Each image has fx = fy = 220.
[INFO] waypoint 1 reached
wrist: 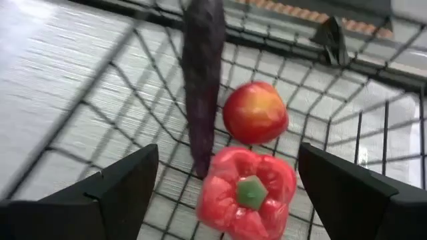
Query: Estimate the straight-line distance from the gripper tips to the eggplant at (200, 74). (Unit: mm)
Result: 96
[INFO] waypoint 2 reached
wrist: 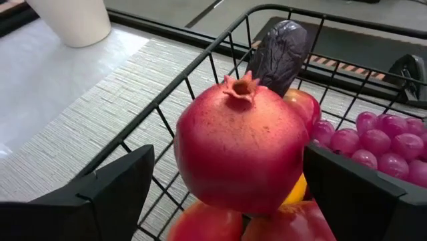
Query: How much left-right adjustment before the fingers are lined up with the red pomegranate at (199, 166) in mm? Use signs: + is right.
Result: -16
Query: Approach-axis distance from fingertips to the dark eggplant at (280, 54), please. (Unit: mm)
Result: 81
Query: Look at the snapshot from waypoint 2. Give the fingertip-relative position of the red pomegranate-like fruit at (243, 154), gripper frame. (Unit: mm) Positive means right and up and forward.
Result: [4, 6, -8]
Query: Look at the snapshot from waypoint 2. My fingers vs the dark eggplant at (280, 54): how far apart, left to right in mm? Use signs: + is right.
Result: 43
